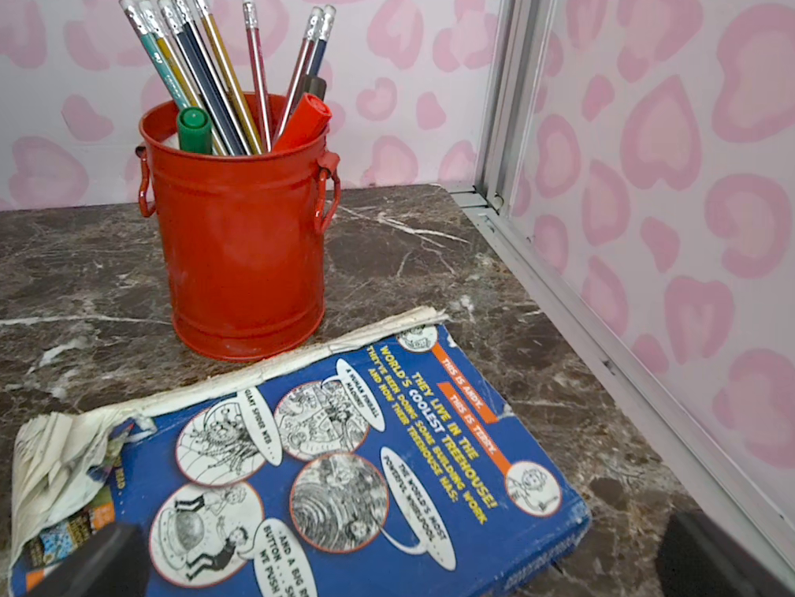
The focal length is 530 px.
Along where the gripper points, the separation between its tips and the blue book at (339, 511) is 7.6 centimetres.
The blue book at (339, 511) is positioned to the gripper's left.
